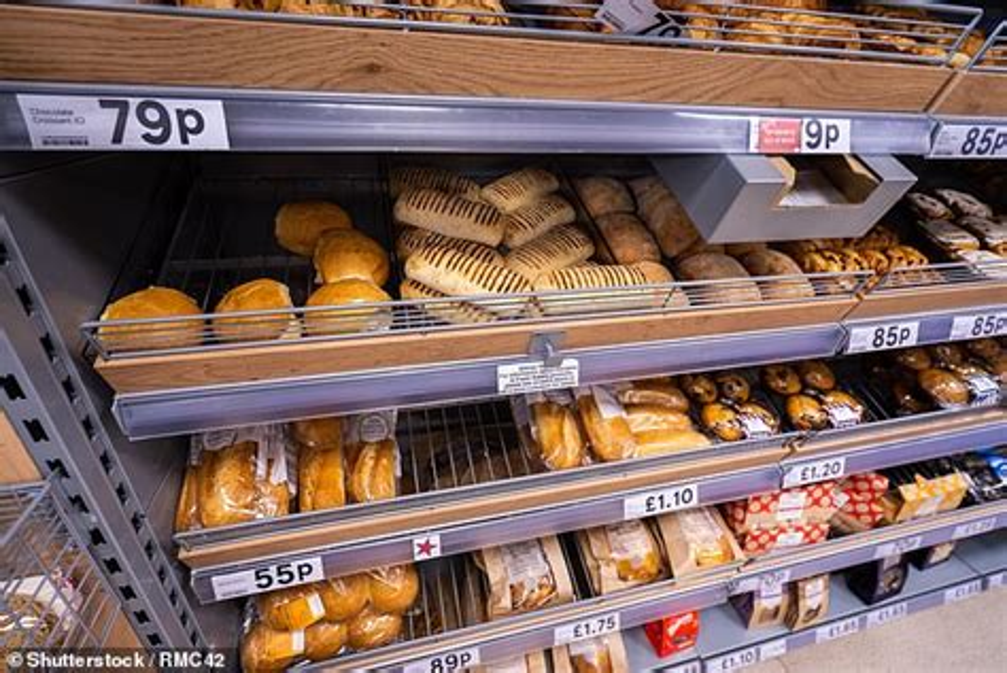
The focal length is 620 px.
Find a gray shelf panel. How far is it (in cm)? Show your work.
Position in the image: (445, 383)
Edge pixels: (120, 415), (840, 338)
Apparent span = √((840 − 120)² + (415 − 338)²) = 724 px
True span ≈ 79.6 cm
Distance = focal length × true span ÷ apparent span = 620 × 79.6 ÷ 724 = 68.2 cm
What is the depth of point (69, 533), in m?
0.622
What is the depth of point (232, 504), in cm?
74.7
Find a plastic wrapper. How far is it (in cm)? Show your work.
Position in the image: (621, 555)
Edge pixels: (581, 550), (663, 559)
Apparent span = √((663 − 581)² + (559 − 550)²) = 82 px
True span ≈ 13.9 cm
Distance = focal length × true span ÷ apparent span = 620 × 13.9 ÷ 82 = 105.1 cm
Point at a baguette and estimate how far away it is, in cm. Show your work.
Position in the image: (468, 279)
Edge pixels: (406, 262), (525, 300)
Apparent span = √((525 − 406)² + (300 − 262)²) = 125 px
True span ≈ 15.1 cm
Distance = focal length × true span ÷ apparent span = 620 × 15.1 ÷ 125 = 74.9 cm
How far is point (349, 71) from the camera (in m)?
0.523
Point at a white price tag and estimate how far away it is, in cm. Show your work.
Position in the image: (124, 122)
Edge pixels: (24, 119), (226, 126)
Apparent span = √((226 − 24)² + (126 − 119)²) = 202 px
True span ≈ 16.4 cm
Distance = focal length × true span ÷ apparent span = 620 × 16.4 ÷ 202 = 50.3 cm
